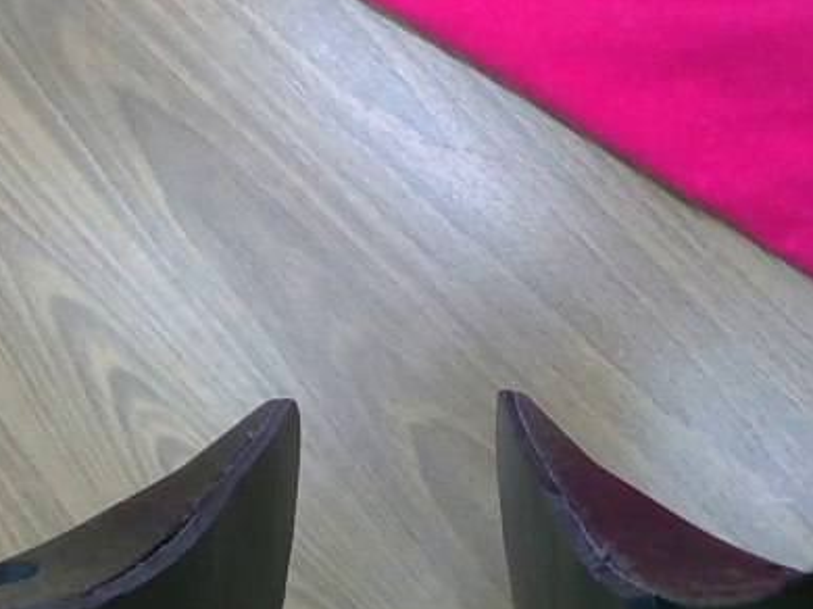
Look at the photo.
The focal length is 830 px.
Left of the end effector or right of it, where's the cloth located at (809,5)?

right

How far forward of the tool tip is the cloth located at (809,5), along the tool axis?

about 13.2 cm

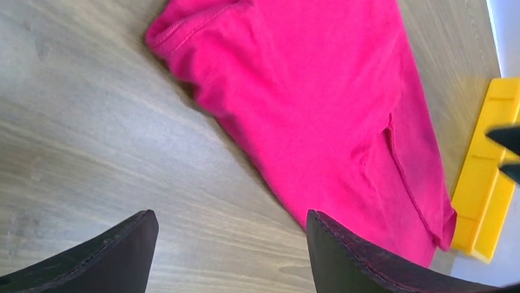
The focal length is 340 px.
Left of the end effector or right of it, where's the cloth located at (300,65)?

right

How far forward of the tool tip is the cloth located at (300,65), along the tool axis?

about 16.4 cm

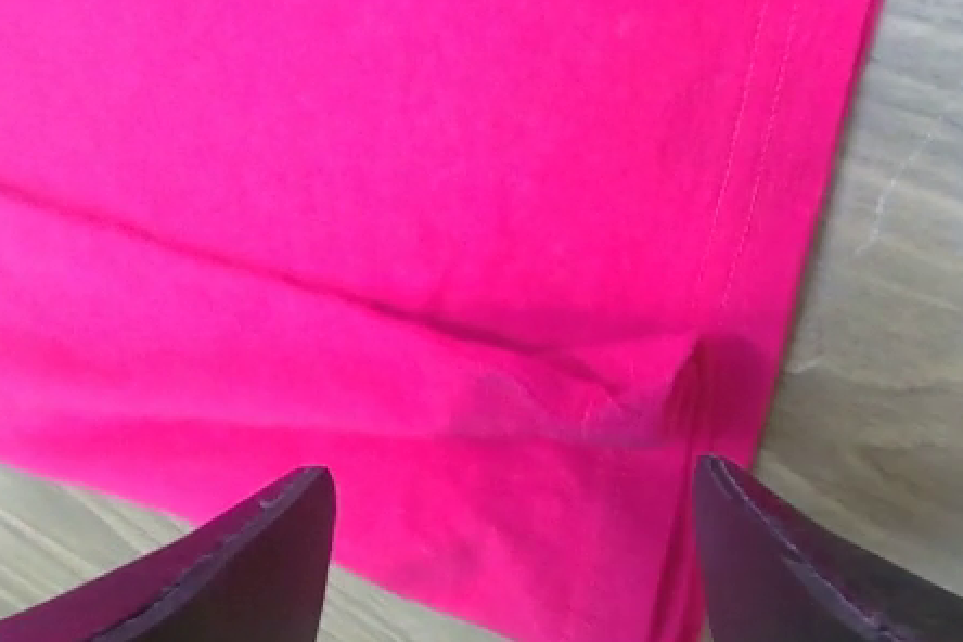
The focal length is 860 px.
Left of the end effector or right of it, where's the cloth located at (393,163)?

left

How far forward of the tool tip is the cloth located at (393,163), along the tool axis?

about 10.1 cm

